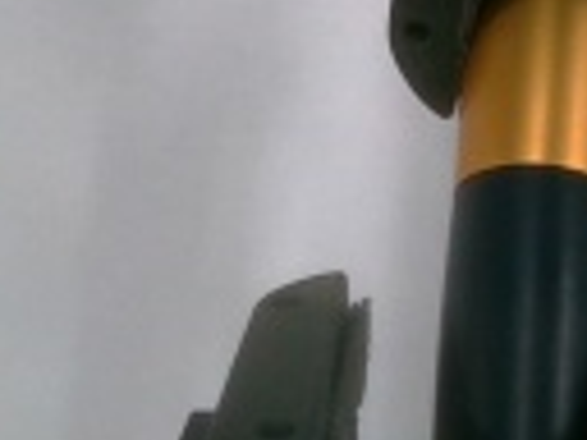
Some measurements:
| the point at (2, 48)/the point at (584, 103) farther from lens | The point at (2, 48). |
| the point at (460, 387)/the point at (337, 167) farther from lens | The point at (337, 167). |
| Euclidean distance the point at (584, 103) to the point at (483, 332) | 0.03 metres. |
| the point at (442, 419) distance from lens | 0.08 metres. |
| the point at (460, 387) to the point at (337, 167) dist | 0.11 metres. |
| the point at (483, 332) depth estimate | 0.08 metres. |
| sensor-to-point at (268, 396) distance | 0.08 metres. |
